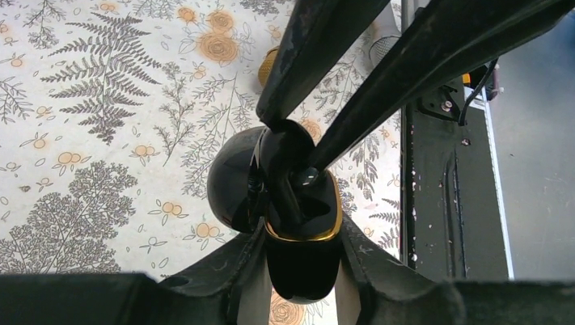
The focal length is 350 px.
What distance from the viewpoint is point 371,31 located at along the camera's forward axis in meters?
0.456

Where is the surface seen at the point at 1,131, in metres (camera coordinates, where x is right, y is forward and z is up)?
(-0.240, 0.305, 0.026)

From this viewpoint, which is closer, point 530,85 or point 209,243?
point 209,243

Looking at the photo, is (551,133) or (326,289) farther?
(551,133)

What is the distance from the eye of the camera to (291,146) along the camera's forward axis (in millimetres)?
92

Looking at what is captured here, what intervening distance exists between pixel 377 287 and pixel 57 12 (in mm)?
432

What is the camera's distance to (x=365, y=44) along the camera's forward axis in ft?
1.554

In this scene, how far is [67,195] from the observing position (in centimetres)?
29.6

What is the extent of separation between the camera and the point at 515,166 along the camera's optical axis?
0.447m

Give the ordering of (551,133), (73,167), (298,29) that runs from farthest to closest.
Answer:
1. (551,133)
2. (73,167)
3. (298,29)

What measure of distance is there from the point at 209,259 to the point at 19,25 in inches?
15.23

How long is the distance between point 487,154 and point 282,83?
1.460 ft

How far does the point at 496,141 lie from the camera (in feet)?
1.504

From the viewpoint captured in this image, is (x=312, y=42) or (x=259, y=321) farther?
(x=259, y=321)

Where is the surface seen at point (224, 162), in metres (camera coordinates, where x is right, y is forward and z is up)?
(-0.018, 0.099, 0.000)

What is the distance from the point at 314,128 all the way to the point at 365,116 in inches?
12.56

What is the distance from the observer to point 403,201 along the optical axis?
379 mm

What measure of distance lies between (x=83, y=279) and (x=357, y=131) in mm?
58

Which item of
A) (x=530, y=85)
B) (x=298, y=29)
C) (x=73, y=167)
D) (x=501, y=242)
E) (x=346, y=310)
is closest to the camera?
(x=298, y=29)

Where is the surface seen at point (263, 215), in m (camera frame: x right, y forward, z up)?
(-0.007, 0.102, -0.015)

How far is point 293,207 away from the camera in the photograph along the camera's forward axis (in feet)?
0.313

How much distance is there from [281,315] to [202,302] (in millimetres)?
271

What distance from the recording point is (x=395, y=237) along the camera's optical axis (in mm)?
357
